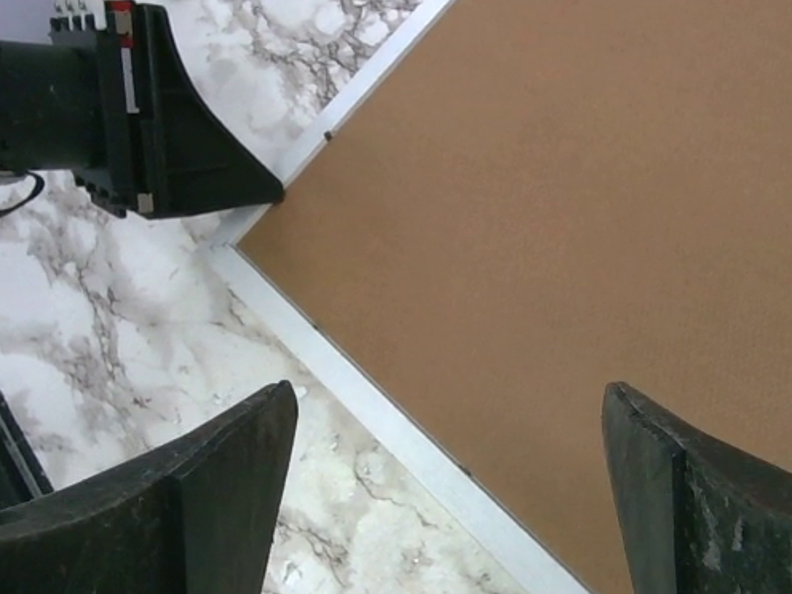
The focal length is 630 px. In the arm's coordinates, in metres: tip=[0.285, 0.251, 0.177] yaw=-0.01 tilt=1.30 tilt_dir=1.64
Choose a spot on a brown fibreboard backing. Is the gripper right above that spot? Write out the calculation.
Brown fibreboard backing: pixel (668, 163)
Spot straight below the gripper: (555, 487)
Offset right in the picture: about 0.068 m
Offset up in the picture: about 0.152 m
Picture right, in the arm's axes = (cos(yaw), sin(yaw)) = (cos(-0.01), sin(-0.01)) = (1.000, -0.010)
Picture up, in the arm's axes = (-sin(yaw), cos(yaw)) = (0.010, 1.000)
Move = offset right * picture right + offset up * picture up = 0.068 * (1.000, -0.010) + 0.152 * (0.010, 1.000) = (0.070, 0.151) m
Goal = tip + move = (0.285, 0.251) + (0.070, 0.151) = (0.355, 0.402) m
Length of the move = sqrt(0.070^2 + 0.151^2) = 0.166 m
Lined up (within 0.02 m)? 0.166 >= 0.02, so no
